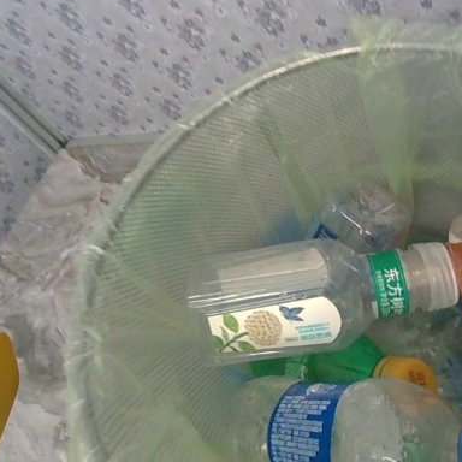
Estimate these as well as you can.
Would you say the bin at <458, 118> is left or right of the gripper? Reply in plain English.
For alignment with the bin, the direction of travel is right.
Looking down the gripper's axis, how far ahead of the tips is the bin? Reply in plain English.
In the pointing direction, the distance still to close between the jaws and the bin is 17.9 cm.
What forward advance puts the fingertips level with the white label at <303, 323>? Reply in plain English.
The forward distance from the fingertips along the gripper's axis to the white label at <303, 323> is 14.2 cm.
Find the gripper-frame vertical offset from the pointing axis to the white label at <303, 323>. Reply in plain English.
The TCP, moving up or down in the tool frame to center on the white label at <303, 323>, needs to go 12.4 cm down.
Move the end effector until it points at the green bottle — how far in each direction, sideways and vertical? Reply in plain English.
Centering the claw on the green bottle means moving it 7.3 cm right and 15.2 cm down.
